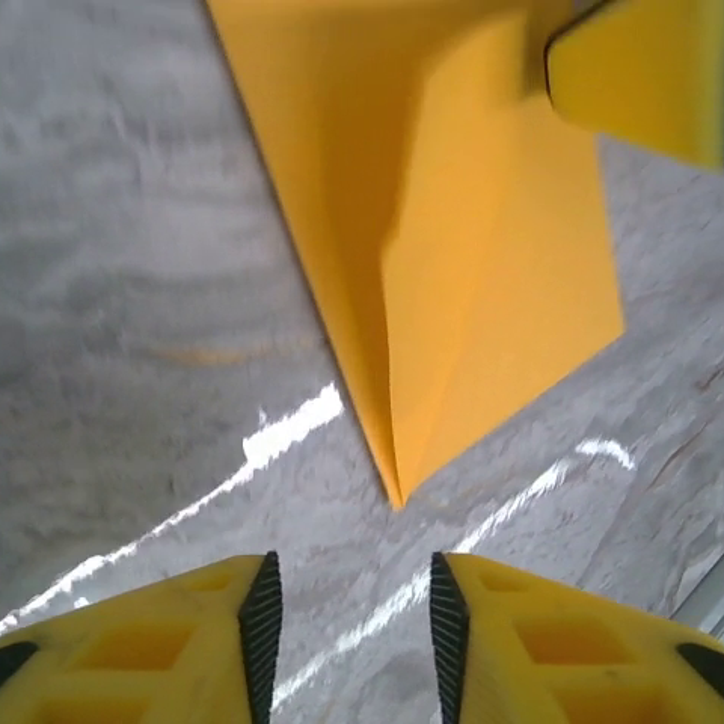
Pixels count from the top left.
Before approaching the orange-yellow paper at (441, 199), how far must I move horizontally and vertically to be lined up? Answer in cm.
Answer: right by 1.9, then up by 4.8
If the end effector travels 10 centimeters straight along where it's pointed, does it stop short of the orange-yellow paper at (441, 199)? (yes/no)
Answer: no
